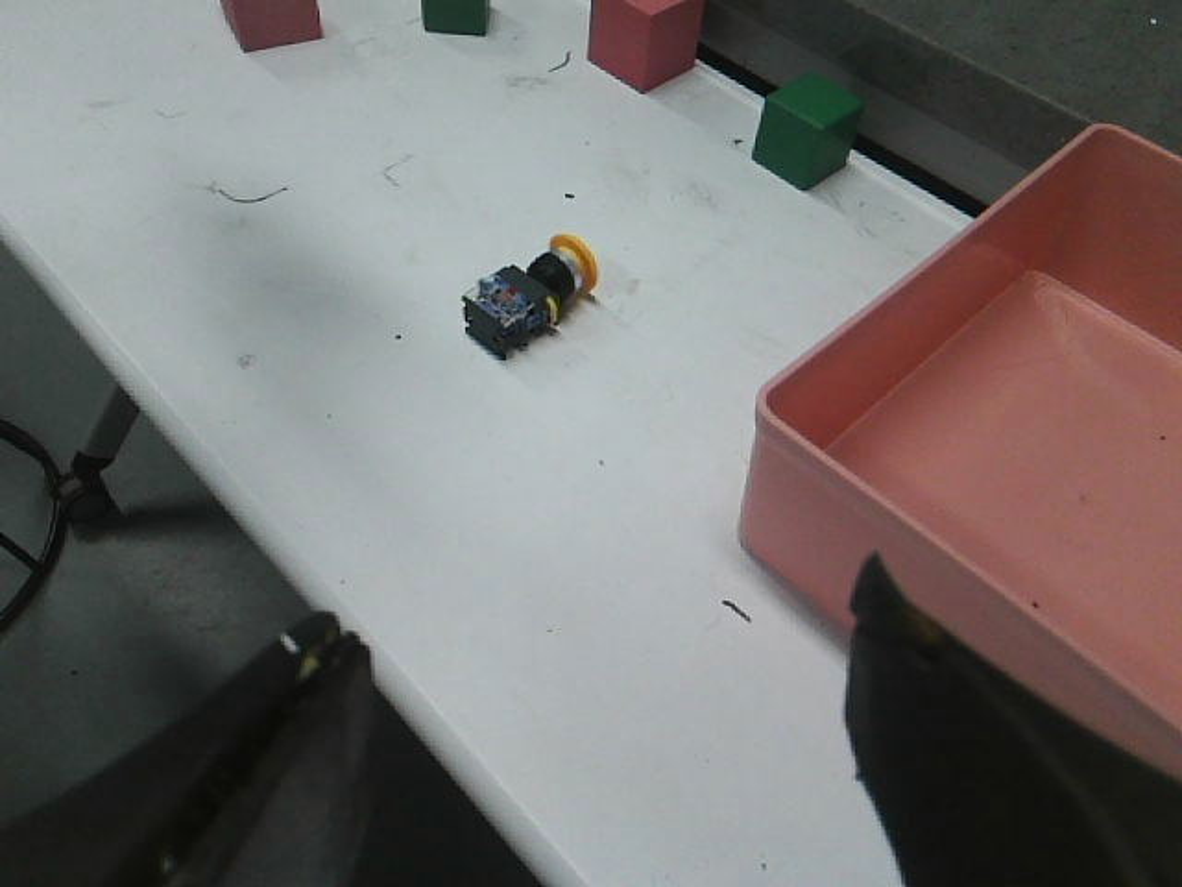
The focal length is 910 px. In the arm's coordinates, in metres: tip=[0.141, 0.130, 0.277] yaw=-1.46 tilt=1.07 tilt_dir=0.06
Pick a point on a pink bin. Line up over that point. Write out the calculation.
Pink bin: at (983, 433)
Where the gripper would land: below the image
Error right in the image ≈ 0.229 m
Error up in the image ≈ 0.261 m
Image right, in the arm's axes = (cos(yaw), sin(yaw)) = (cos(-1.46), sin(-1.46)) = (0.111, -0.994)
Image up, in the arm's axes = (-sin(yaw), cos(yaw)) = (0.994, 0.111)
Move = error right × image right + error up × image up = 0.229 × (0.111, -0.994) + 0.261 × (0.994, 0.111) = (0.285, -0.199) m
Target = tip + move = (0.141, 0.130) + (0.285, -0.199) = (0.426, -0.069) m
Length of the move = √(0.285² + (-0.199)²) = 0.348 m
Lined up already (within 0.02 m)? 0.348 ≥ 0.02, so no
